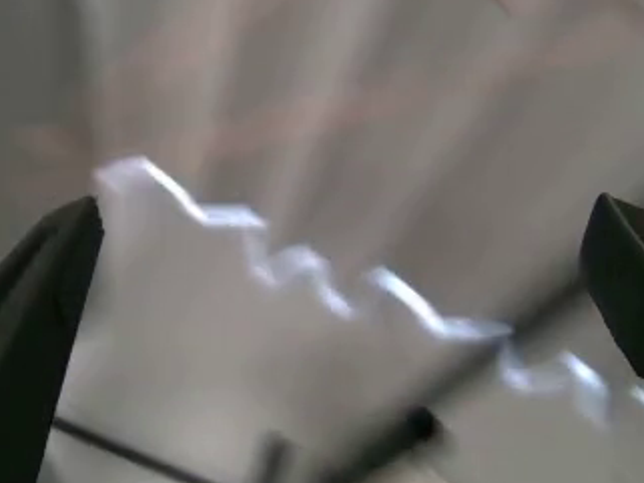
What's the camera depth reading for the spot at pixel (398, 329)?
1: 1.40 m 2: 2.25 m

1

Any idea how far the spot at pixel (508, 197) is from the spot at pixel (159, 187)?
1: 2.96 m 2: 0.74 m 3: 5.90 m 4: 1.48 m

2

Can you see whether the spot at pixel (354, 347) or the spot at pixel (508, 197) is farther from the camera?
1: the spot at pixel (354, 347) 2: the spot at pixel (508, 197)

1

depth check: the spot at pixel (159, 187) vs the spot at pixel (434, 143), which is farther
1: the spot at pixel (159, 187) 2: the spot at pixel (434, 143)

1

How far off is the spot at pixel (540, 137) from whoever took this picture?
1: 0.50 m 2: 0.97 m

2

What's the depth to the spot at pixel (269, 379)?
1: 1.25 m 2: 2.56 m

1

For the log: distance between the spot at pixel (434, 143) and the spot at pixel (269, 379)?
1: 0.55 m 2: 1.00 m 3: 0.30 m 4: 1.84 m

1

